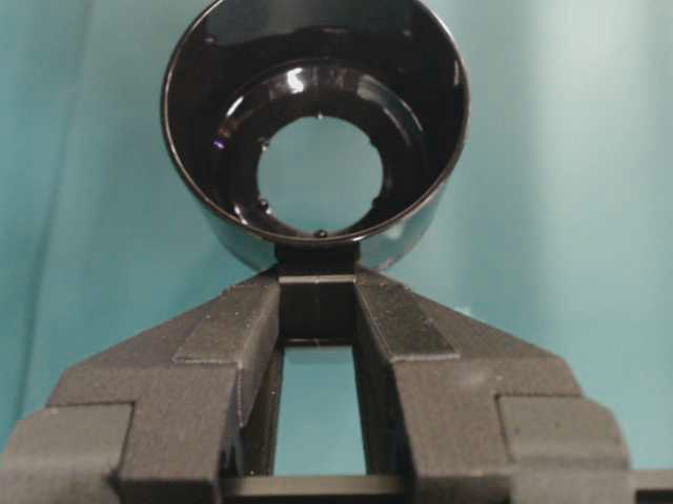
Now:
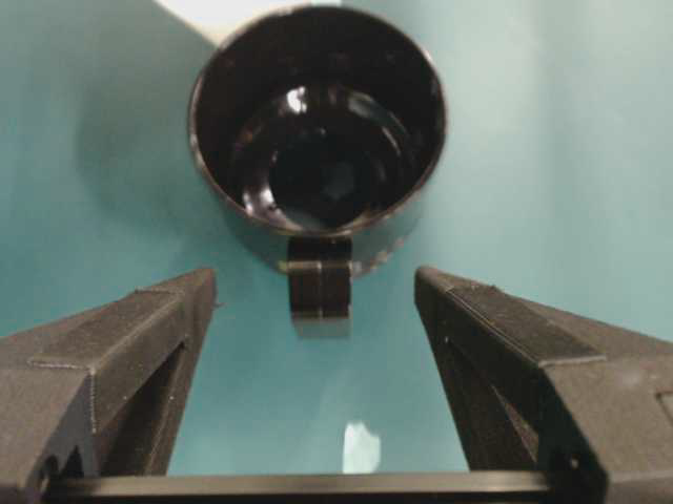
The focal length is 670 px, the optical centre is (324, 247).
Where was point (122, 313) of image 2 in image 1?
on the gripper
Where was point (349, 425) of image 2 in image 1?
hidden
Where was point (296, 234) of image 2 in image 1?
moved
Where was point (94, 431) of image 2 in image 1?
on the gripper
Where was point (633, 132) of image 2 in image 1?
out of view
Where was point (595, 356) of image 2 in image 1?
on the gripper
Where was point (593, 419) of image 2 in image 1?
on the gripper
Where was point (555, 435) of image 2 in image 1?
on the gripper
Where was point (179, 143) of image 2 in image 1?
hidden
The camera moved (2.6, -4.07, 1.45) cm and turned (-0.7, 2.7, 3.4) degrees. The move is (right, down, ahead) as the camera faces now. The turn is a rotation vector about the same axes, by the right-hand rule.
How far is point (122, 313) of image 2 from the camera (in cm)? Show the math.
Same point in image 1: it moves with the camera, so can't triangulate
Depth by eye ≈ 12.2 cm
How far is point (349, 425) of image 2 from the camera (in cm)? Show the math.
Same point in image 1: hidden, so can't triangulate
Depth by eye ≈ 22.4 cm
